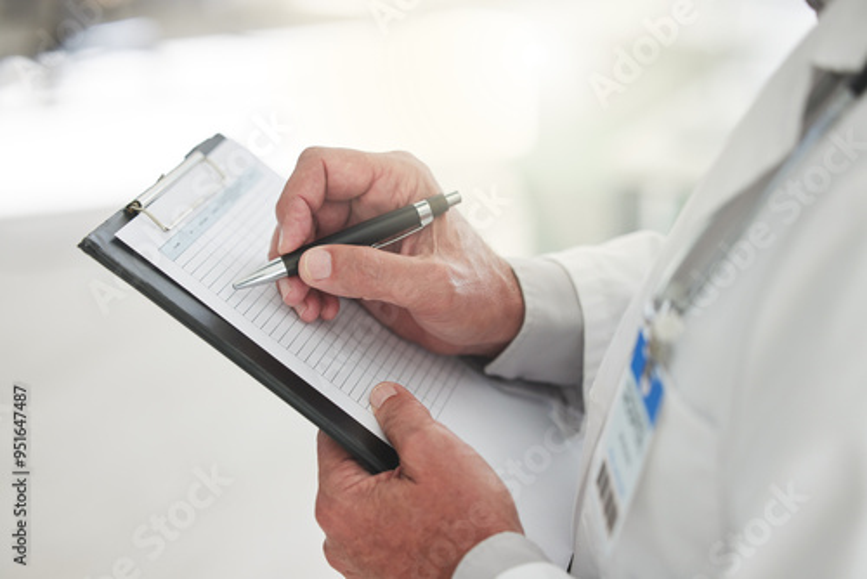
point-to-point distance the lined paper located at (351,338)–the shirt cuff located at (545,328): 13.5 centimeters.
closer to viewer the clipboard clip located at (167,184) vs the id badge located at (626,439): The id badge.
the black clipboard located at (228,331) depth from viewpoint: 53.7 centimeters.
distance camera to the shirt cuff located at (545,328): 66.0 centimeters.
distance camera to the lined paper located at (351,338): 60.0 centimeters.
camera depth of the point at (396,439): 54.5 centimeters.
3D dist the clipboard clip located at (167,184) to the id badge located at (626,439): 28.9 centimeters.
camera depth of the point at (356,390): 56.4 centimeters.
